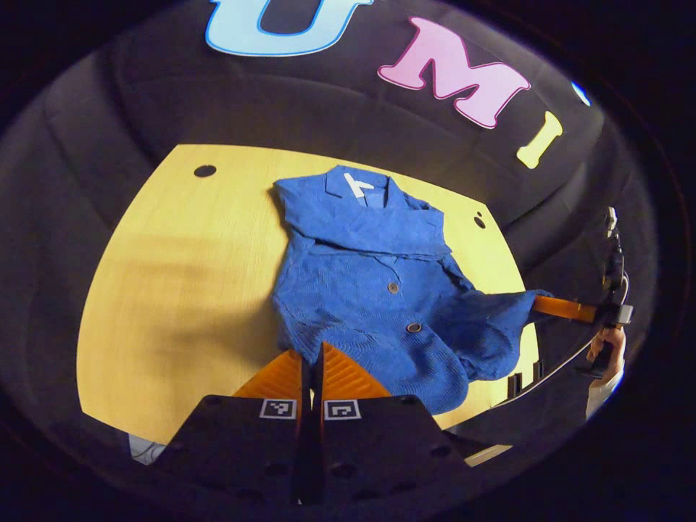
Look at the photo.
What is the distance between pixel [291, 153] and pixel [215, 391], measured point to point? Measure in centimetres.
About 63.4 centimetres apart.
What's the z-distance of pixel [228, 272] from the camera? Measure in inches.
13.0 inches, roughly.
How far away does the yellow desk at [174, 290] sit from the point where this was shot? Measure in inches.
I'd estimate 11.1 inches.
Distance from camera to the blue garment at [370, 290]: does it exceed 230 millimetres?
Yes.
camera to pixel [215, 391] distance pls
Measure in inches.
Looks like 9.0 inches.
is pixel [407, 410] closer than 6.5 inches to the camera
Yes.
